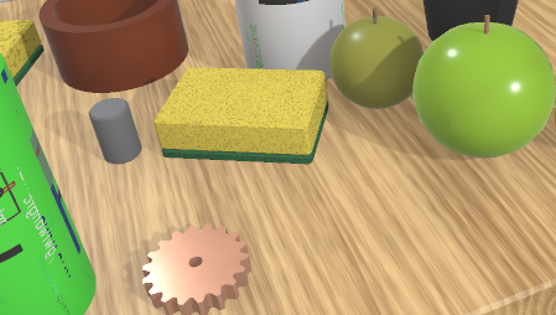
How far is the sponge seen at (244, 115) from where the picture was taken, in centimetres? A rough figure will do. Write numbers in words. thirty-nine centimetres
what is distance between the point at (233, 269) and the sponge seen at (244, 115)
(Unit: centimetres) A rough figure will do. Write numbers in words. ten centimetres
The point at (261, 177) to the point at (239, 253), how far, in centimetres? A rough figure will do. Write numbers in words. seven centimetres
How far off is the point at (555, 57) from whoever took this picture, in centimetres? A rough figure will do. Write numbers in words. forty-five centimetres
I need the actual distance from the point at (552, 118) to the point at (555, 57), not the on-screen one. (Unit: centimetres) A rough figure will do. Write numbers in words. seven centimetres
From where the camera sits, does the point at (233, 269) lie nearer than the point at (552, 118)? yep
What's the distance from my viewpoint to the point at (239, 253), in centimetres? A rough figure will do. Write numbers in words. thirty-three centimetres
